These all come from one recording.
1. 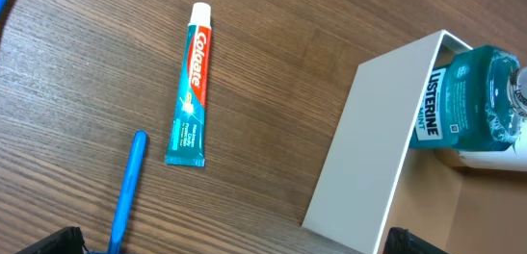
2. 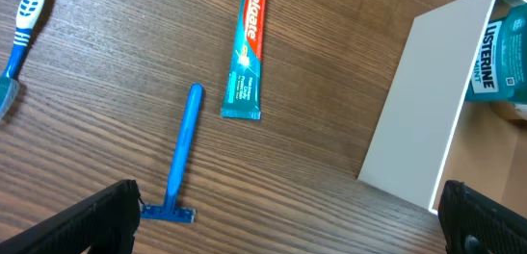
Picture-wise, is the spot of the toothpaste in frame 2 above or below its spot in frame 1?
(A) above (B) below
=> A
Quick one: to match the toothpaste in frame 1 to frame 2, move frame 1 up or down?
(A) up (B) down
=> A
